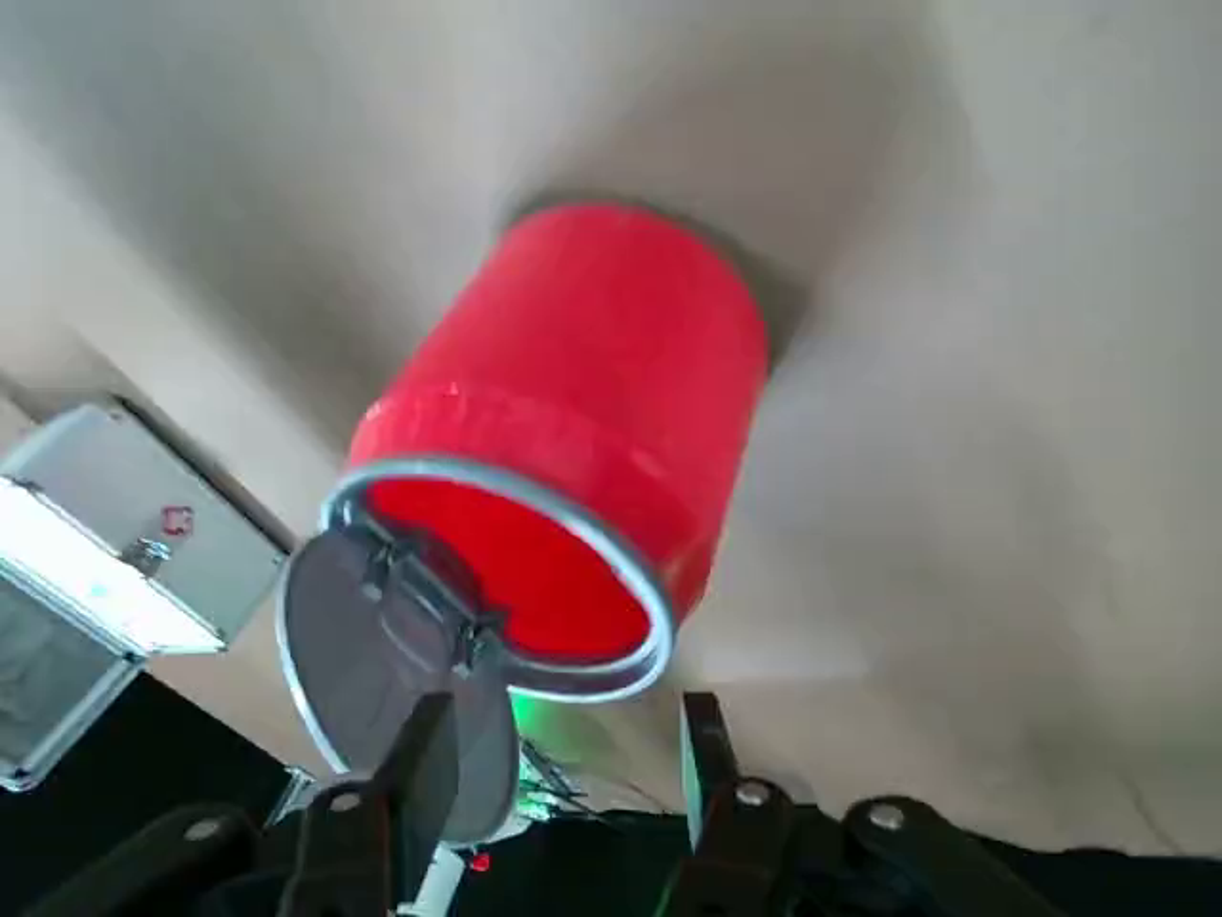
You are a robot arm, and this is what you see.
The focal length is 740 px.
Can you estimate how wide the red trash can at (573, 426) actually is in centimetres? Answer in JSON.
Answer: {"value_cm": 16.0}
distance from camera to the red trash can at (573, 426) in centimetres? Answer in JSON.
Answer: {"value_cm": 28.6}
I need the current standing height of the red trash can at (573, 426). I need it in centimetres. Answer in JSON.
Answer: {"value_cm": 20.9}
